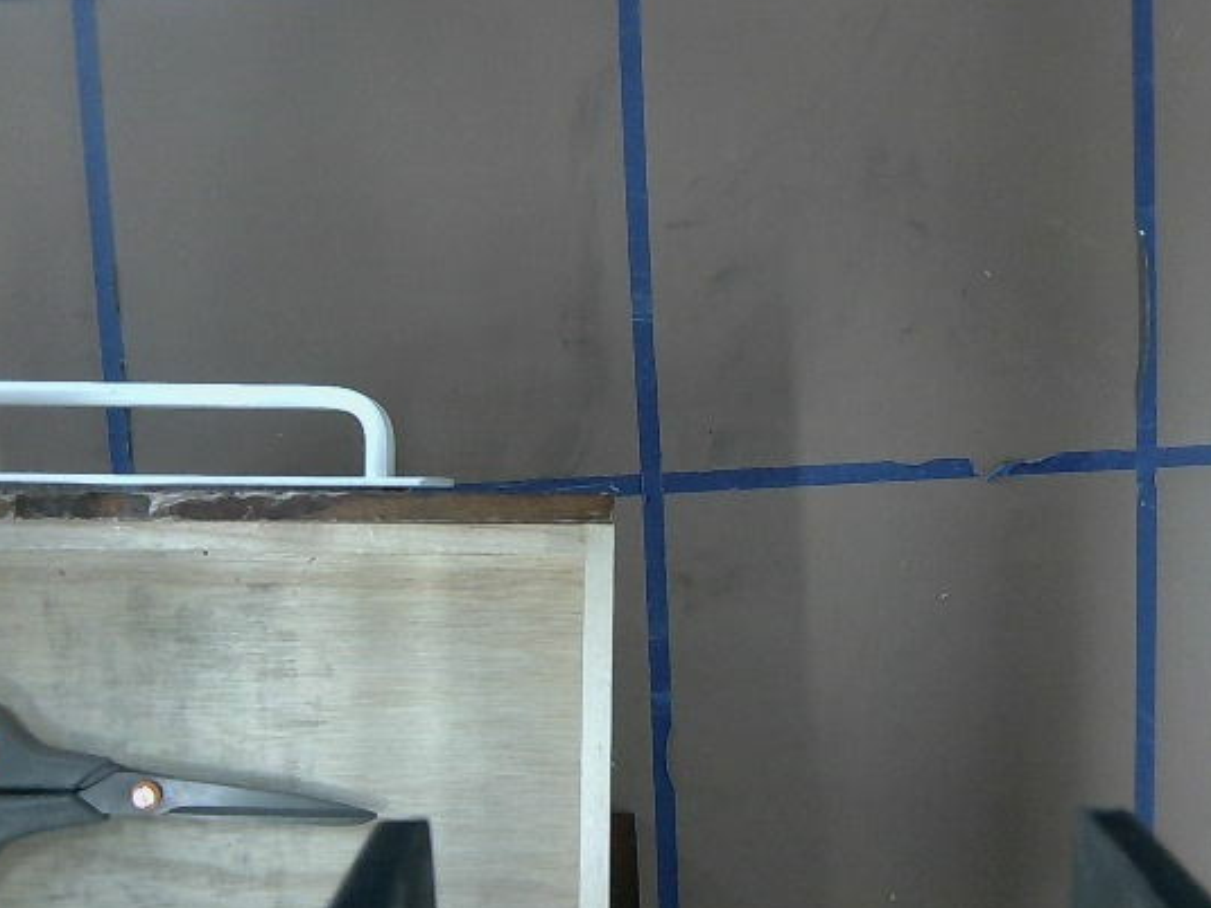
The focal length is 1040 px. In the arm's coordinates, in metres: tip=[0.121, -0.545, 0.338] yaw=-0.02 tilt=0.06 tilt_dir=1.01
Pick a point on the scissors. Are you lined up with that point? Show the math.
Scissors: pixel (7, 789)
Where the gripper would land: (673, 544)
Error right in the picture ≈ -0.237 m
Error up in the picture ≈ -0.063 m
Picture right, in the arm's axes = (cos(yaw), sin(yaw)) = (cos(-0.02), sin(-0.02)) = (1.000, -0.020)
Picture up, in the arm's axes = (-sin(yaw), cos(yaw)) = (0.020, 1.000)
Move = error right × picture right + error up × picture up = -0.237 × (1.000, -0.020) + (-0.063) × (0.020, 1.000) = (-0.238, -0.058) m
Target = tip + move = (0.121, -0.545) + (-0.238, -0.058) = (-0.117, -0.603) m
Length of the move = √((-0.238)² + (-0.058)²) = 0.245 m
Lined up (within 0.02 m)? 0.245 ≥ 0.02, so no
